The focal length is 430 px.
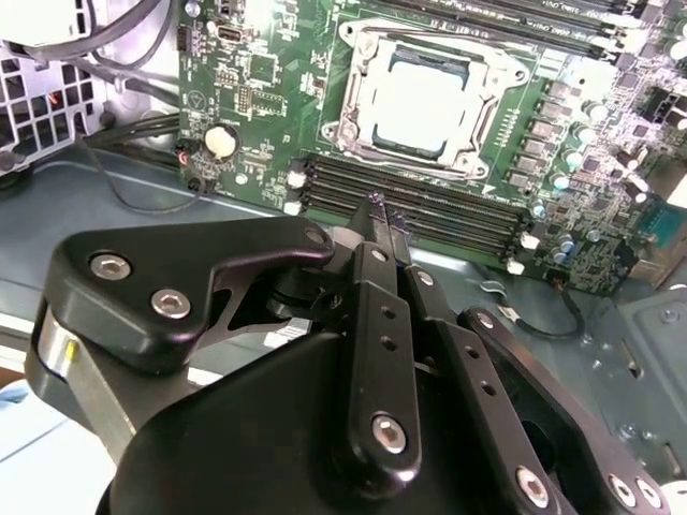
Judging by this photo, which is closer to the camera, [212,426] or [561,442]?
[212,426]

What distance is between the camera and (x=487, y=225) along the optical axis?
27.0 cm

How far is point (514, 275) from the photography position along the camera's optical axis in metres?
0.29

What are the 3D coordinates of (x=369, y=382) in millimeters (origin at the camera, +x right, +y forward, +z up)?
(5, 70, -21)

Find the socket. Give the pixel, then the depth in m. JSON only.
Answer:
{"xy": [363, 74], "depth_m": 0.233}

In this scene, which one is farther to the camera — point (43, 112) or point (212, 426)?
point (43, 112)

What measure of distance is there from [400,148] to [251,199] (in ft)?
0.35

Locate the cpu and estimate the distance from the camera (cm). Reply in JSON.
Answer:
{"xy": [423, 104], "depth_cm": 23.4}

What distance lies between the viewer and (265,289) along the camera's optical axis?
10.8 centimetres

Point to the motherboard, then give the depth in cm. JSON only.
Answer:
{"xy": [258, 74], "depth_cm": 24.7}

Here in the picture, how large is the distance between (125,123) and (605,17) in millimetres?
295

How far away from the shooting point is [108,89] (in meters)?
0.28

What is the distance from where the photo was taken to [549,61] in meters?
0.22

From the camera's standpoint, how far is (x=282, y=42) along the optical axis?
0.24m

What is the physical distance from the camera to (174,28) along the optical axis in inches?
9.92

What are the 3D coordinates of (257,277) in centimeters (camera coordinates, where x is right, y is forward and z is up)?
(-1.9, 9.8, -0.5)

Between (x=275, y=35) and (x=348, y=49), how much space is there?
0.04m

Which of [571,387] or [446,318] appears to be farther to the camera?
[571,387]

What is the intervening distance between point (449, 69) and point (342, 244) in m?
0.15

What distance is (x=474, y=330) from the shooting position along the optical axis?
111 millimetres
